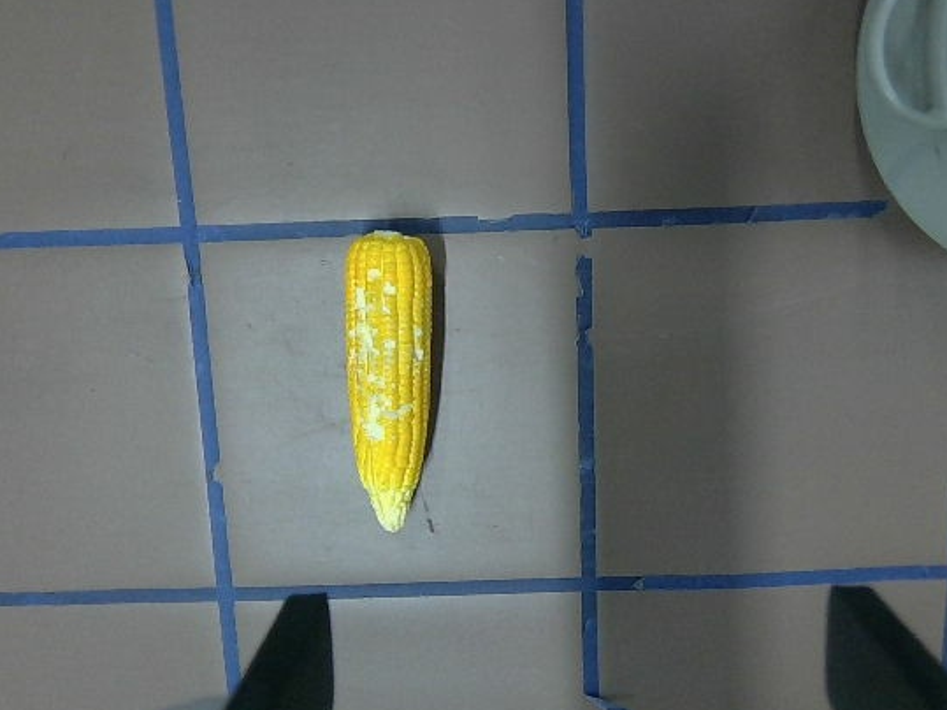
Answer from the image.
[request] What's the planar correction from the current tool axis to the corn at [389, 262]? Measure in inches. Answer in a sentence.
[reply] The alignment correction needed for the corn at [389, 262] in the gripper's own frame is 3.2 inches left and 2.1 inches up.
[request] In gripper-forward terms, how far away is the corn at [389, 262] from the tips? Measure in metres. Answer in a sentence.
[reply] In the gripper's forward direction, the gap from the tips to the corn at [389, 262] measures 0.299 metres.
